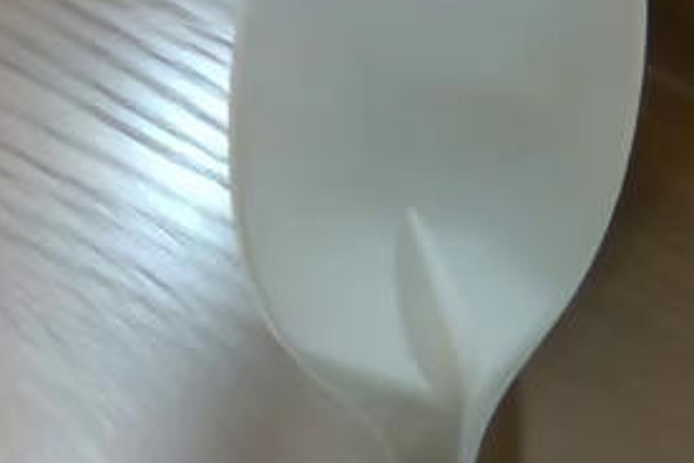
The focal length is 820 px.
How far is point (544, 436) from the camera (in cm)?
11.6
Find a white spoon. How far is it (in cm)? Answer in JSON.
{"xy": [443, 49], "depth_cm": 8.1}
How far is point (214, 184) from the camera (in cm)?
9.5
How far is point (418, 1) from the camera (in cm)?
7.9
